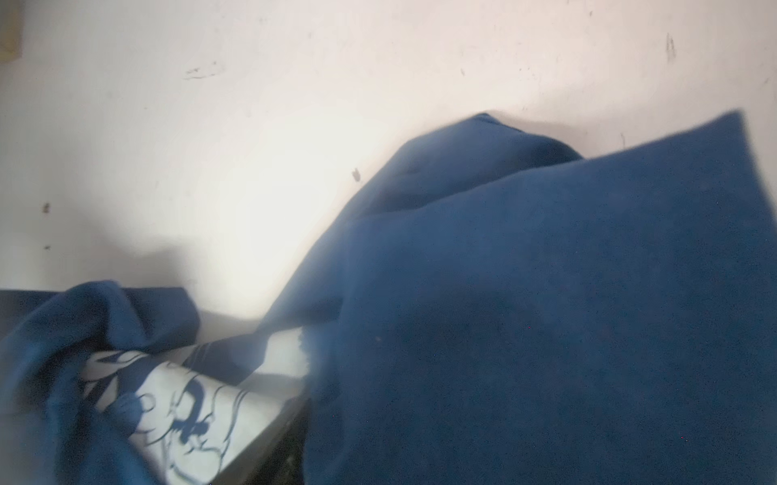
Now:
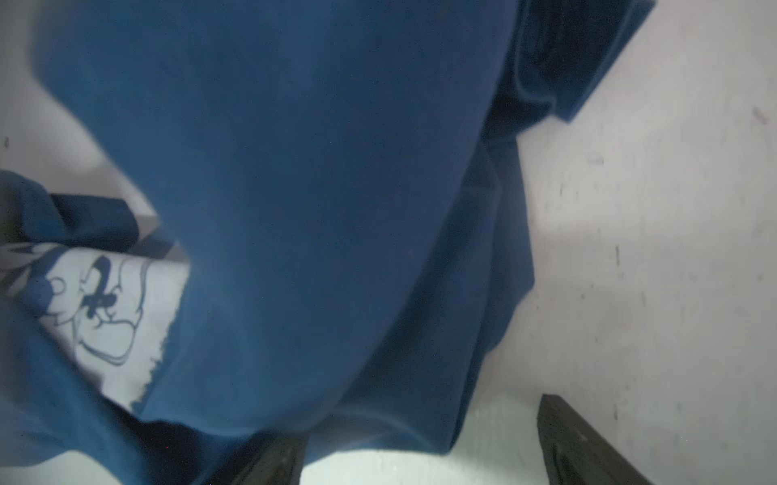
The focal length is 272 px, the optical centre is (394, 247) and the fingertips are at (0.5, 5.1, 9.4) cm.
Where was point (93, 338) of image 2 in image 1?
[184, 463]
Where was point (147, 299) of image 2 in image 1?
[235, 430]
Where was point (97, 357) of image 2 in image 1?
[186, 482]
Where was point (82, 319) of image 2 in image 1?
[173, 443]
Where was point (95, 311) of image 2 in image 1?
[188, 438]
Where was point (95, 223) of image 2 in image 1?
[166, 323]
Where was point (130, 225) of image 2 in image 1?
[192, 320]
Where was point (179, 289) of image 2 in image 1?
[266, 424]
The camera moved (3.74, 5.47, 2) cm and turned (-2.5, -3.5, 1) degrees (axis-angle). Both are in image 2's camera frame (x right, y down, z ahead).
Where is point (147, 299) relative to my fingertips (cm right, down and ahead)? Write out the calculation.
Same point in image 1: (235, 430)
Lens distortion: small
Without the rotation = (235, 430) rotated by (2.5, 3.5, -1) degrees = (263, 410)
Parallax in x = 263 - 147 = 116 px
Pixels from centre = 263 - 394 = -131 px
Depth = (focal length × move right - pixels from centre × move ahead) / parallax = (272 × 3.74 - (-131) × 2) / 116 = (1017.28 - (-262)) / 116 = 1279.28 / 116 = 11.0 cm
Right of the camera = (x - centre x) × depth / focal length = (147 - 394) × 11.0 / 272 = -10.0 cm
Down from the camera = (y - centre y) × depth / focal length = (299 - 247) × 11.0 / 272 = 2.1 cm
Offset = (right, down, depth) - fingertips = (-10.0, 2.1, 11.0) - (0.5, 5.1, 9.4) = (-10.5, -3.0, 1.6) cm
Between the fingers? no
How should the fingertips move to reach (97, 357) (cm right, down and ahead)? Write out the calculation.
Same point in image 1: (186, 482)
Lens distortion: small
Without the rotation = (186, 482) rotated by (2.5, 3.5, -1) degrees = (221, 456)
Parallax in x = 221 - 97 = 124 px
Pixels from centre = 221 - 394 = -173 px
Depth = (focal length × move right - pixels from centre × move ahead) / parallax = (272 × 3.74 - (-173) × 2) / 124 = (1017.28 - (-346)) / 124 = 1363.28 / 124 = 11.0 cm
Right of the camera ≈ -12.0 cm
Down from the camera ≈ 4.1 cm
Offset = (right, down, depth) - fingertips = (-12.0, 4.1, 11.0) - (0.5, 5.1, 9.4) = (-12.5, -1.0, 1.6) cm
Between the fingers? no
